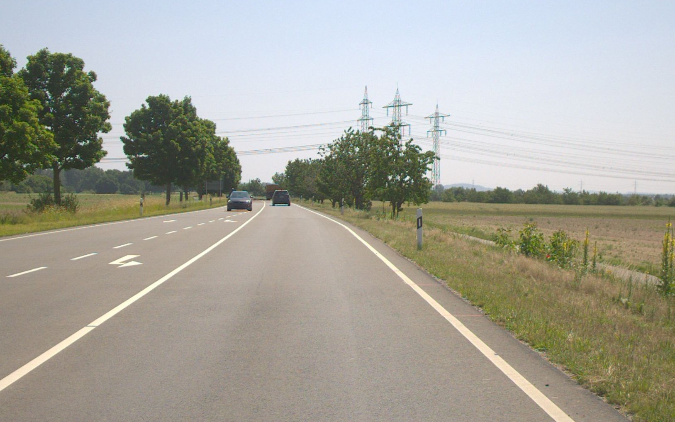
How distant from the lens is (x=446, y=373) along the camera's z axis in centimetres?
1161

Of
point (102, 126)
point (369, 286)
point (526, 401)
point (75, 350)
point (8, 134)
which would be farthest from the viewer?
point (102, 126)

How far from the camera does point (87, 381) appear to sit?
36.5ft

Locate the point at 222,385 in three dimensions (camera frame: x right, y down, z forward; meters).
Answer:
(-0.88, 1.32, 10.83)

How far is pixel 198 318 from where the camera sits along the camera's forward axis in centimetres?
1650

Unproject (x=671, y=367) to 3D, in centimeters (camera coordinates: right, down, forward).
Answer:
(277, 129, 1180)

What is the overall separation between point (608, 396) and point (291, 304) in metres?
8.40

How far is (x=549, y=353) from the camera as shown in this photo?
1317 cm

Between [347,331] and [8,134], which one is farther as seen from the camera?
[8,134]

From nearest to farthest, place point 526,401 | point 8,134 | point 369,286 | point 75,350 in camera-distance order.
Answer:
1. point 526,401
2. point 75,350
3. point 369,286
4. point 8,134

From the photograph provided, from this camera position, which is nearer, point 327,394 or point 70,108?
point 327,394

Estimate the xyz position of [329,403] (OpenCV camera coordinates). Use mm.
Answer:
(-58, 1357, 10098)

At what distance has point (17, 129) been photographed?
5559 centimetres

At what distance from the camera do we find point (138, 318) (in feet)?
53.8

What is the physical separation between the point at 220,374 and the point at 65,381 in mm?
1257

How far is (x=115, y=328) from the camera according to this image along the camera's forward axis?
49.9 feet

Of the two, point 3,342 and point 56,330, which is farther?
point 56,330

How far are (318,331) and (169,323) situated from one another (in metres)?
1.88

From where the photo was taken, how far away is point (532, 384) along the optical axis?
11.0 m

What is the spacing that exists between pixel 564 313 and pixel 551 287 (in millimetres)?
4052

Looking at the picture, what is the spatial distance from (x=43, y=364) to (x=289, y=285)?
399 inches

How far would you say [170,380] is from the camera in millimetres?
11130

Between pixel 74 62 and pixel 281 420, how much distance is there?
64533 mm
